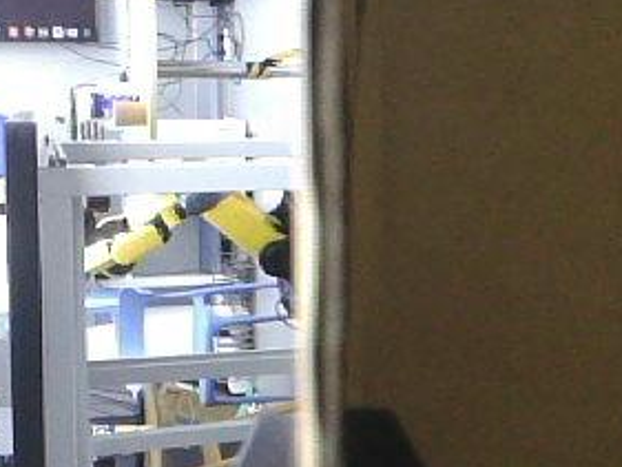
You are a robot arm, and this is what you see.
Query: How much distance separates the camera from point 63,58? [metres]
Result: 5.733 m
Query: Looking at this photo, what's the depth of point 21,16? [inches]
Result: 220.8 in
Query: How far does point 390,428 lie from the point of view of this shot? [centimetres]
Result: 11.3 cm
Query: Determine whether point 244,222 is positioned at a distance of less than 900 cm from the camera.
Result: yes
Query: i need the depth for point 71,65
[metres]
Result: 5.751 m
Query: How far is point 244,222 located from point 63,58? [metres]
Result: 1.845 m
